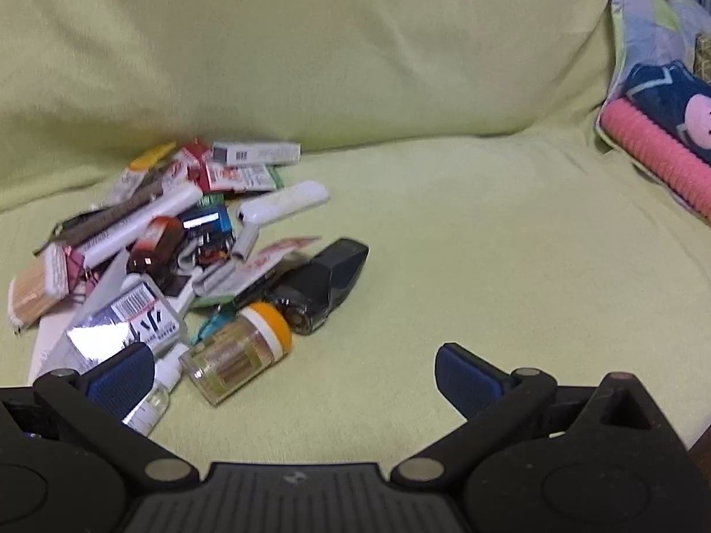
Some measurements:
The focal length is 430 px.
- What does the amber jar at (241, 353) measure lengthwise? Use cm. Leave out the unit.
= 8.0
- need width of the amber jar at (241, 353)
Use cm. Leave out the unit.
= 4.3
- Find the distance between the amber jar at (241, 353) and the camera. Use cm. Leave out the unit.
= 29.2
